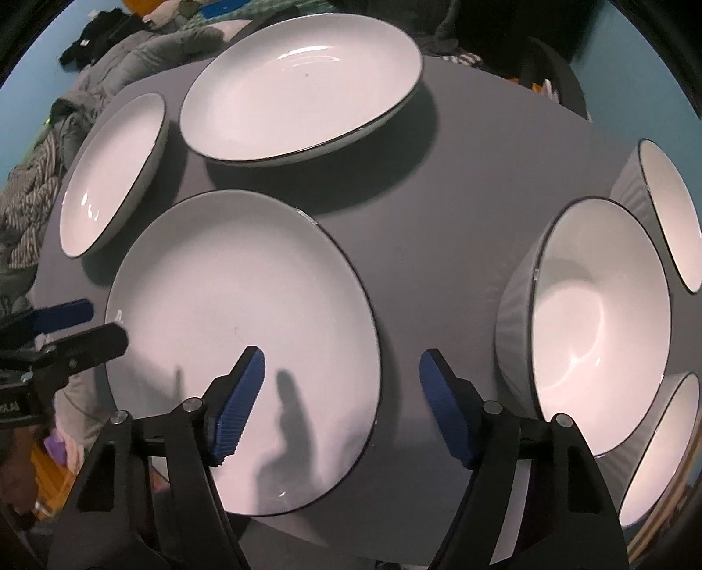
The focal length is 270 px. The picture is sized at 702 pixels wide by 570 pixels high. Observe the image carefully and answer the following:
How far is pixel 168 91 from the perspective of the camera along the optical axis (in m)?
0.217

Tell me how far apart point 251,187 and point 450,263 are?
13.9 centimetres

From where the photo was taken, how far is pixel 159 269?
0.499 ft

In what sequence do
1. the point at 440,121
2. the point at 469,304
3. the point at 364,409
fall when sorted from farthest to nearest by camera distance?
1. the point at 440,121
2. the point at 469,304
3. the point at 364,409

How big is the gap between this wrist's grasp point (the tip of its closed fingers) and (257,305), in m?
0.058

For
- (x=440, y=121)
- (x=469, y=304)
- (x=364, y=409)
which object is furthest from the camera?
(x=440, y=121)

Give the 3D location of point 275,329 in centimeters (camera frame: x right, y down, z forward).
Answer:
(-3.6, 2.5, 14.7)

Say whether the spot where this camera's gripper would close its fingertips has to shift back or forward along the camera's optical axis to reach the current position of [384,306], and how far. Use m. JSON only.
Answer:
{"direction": "forward", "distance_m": 0.020}

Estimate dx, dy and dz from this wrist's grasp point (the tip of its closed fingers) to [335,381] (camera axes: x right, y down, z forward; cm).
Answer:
(-0.3, 1.2, -0.2)

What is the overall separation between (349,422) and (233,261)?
0.359 ft

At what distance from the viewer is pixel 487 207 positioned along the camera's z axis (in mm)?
150

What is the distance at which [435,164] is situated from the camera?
159mm

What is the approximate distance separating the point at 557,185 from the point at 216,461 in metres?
0.251

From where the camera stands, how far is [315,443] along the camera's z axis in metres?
0.127

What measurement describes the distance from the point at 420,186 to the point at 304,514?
23.3 centimetres

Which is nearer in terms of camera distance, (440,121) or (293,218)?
(293,218)

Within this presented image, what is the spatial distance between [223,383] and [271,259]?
76 millimetres

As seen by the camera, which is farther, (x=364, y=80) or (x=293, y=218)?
(x=364, y=80)

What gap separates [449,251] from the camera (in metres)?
0.149

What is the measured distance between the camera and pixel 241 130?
16.4 cm

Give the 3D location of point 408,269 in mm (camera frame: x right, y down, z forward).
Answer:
(40, -8, 151)

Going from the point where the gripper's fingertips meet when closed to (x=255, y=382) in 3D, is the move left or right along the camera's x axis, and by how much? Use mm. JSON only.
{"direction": "left", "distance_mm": 35}

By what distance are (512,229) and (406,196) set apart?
0.239 feet

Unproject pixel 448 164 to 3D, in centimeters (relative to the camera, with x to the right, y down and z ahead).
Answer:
(7.3, -8.0, 15.8)

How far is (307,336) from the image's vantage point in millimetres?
139

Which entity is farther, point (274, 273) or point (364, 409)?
point (274, 273)

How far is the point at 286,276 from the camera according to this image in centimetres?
14.2
